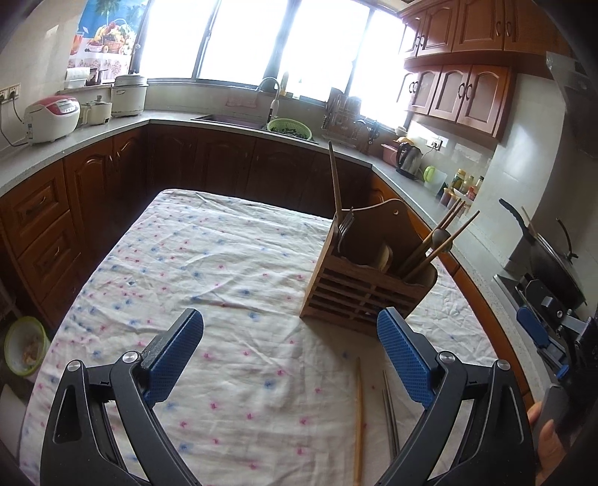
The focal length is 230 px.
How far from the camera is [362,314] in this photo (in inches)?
11.58

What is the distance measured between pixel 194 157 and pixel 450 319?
4.749 ft

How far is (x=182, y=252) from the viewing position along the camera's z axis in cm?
35.7

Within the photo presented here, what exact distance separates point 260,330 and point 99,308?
22.3 centimetres

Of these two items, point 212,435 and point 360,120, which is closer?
point 212,435

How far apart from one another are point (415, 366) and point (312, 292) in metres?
0.224

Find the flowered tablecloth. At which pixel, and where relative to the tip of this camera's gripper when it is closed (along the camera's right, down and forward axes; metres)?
[209,254], offset (-0.130, -0.019, 0.241)

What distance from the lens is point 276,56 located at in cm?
146.5

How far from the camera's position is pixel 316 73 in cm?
156.6

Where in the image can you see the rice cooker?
(52,118)

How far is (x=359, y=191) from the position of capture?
4.560 feet

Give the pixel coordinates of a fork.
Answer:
(346, 228)

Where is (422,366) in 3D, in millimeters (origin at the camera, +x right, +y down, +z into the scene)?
(49, 44, 64)

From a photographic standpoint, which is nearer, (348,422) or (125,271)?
(348,422)

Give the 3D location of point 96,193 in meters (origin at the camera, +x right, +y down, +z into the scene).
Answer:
(-0.937, -0.255, 0.826)

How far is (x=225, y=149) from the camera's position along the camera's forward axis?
124.6cm

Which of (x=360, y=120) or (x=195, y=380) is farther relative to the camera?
(x=360, y=120)

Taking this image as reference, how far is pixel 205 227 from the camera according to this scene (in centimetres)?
43.1

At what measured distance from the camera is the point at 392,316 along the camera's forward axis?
0.099 meters

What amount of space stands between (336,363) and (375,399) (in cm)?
7.4
